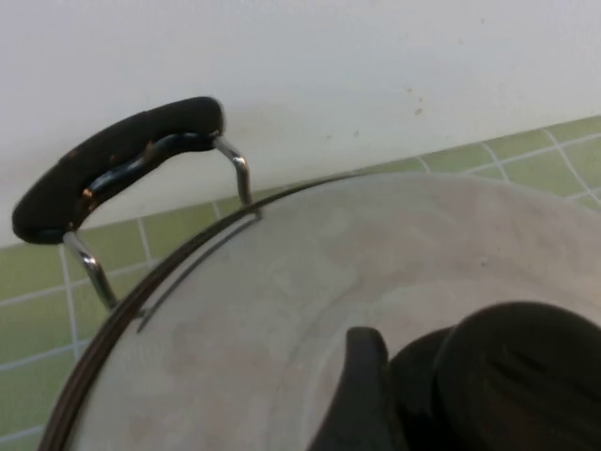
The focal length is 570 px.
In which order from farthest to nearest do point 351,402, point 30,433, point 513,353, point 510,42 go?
point 510,42
point 30,433
point 513,353
point 351,402

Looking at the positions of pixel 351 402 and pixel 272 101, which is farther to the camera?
pixel 272 101

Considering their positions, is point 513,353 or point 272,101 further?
point 272,101

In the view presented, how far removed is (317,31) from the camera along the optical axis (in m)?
0.330

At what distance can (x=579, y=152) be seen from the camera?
451 millimetres

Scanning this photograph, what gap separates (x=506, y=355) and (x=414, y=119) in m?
0.329

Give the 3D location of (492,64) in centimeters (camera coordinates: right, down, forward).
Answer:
(13.3, -11.5, 38.9)

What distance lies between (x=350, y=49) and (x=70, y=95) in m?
0.165

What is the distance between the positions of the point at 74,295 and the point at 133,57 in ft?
0.524

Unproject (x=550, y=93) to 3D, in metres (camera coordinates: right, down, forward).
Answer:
(0.191, -0.105, 0.430)

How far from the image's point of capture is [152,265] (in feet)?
1.270

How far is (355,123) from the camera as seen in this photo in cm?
40.0

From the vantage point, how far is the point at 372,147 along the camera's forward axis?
42.5cm

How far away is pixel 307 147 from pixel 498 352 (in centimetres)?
31.5

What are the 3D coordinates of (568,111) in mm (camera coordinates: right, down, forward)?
(216, -97, 455)

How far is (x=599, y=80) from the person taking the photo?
0.432 metres

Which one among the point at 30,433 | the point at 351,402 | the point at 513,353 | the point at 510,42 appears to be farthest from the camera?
the point at 510,42

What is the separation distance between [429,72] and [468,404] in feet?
1.046

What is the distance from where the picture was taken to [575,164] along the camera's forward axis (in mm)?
443

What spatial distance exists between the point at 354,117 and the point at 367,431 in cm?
33.8

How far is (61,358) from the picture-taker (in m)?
0.344

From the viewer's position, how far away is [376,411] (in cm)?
8.2
